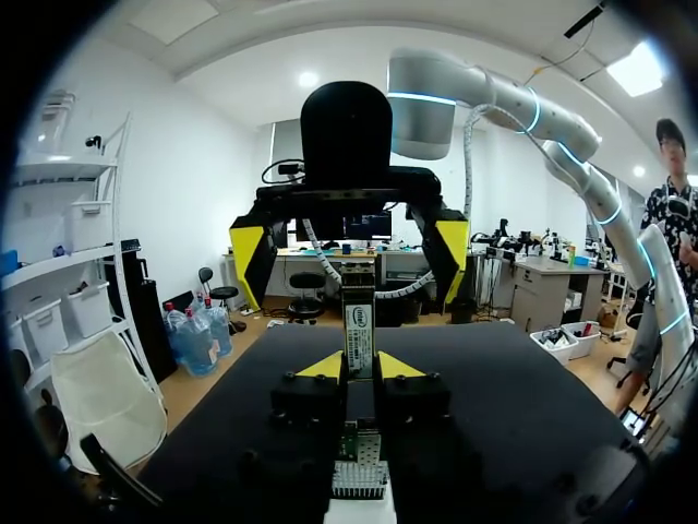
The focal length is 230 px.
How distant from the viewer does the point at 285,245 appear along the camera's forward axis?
9.769ft

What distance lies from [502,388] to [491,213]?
113.64 inches

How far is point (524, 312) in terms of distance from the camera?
156.9cm

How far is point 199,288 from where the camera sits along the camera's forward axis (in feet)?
6.611

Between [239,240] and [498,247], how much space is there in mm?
2137

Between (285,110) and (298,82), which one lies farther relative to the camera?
(285,110)

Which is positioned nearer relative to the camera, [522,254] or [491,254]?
[522,254]

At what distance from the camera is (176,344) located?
1254 millimetres

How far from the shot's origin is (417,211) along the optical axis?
0.483 ft

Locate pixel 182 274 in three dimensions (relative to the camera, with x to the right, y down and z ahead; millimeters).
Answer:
(-1743, 74, 1774)

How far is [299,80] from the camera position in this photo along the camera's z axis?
1708mm

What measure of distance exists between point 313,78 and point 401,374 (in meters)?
2.579

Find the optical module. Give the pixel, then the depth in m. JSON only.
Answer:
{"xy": [358, 323], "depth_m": 0.104}

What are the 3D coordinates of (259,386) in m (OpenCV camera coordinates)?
(-0.173, 0.206, 0.329)

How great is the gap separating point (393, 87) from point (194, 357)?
1.860m

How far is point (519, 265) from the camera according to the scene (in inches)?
64.28

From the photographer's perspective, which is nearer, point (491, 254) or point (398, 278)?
point (491, 254)

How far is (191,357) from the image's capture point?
1.265 metres
